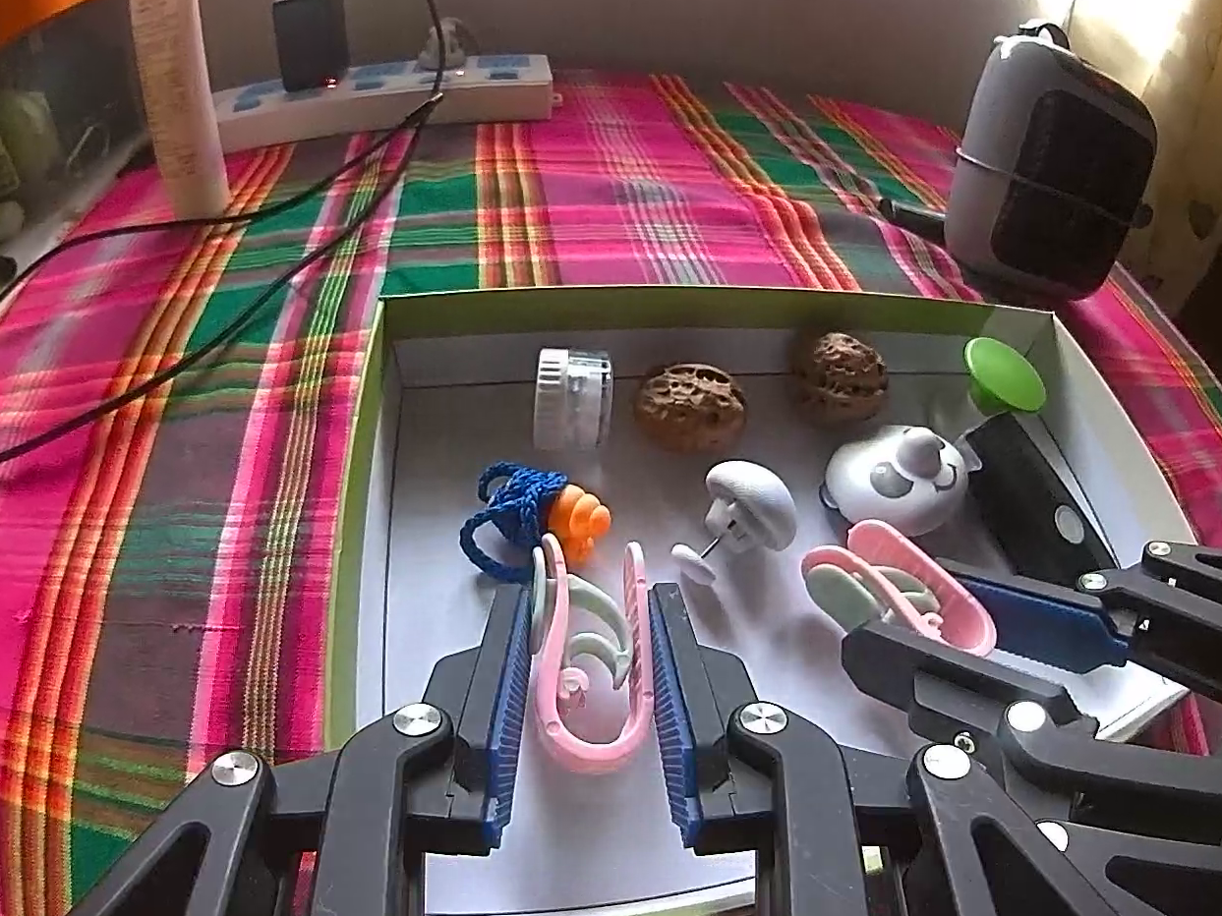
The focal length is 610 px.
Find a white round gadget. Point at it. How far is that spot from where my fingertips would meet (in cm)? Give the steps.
Where the fingertips would meet: at (584, 607), depth ≈ 13.1 cm
White round gadget: at (572, 404), depth ≈ 14.6 cm
Ahead = object depth - fingertip depth = 14.6 - 13.1 = 1.5 cm
Right of the fingertips ≈ -0.3 cm
Down from the fingertips ≈ -4.6 cm
Distance = sqrt(ahead^2 + right^2 + down^2) = sqrt(1.5^2 + (-0.3)^2 + (-4.6)^2) = 4.8 cm
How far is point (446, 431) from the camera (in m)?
0.166
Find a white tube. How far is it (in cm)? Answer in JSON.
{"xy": [184, 76], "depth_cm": 18.9}
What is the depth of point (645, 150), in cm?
30.4
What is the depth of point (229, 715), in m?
0.113
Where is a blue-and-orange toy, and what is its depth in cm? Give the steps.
Pixel: (528, 501)
Edge pixels: (481, 509), (593, 548)
Size in pixels = sqrt((593 - 481)^2 + (548 - 509)^2) = 119 px
Real size ≈ 2.6 cm
Depth = focal length * real size / size in pixels = 610 * 2.6 / 119 = 13.3 cm
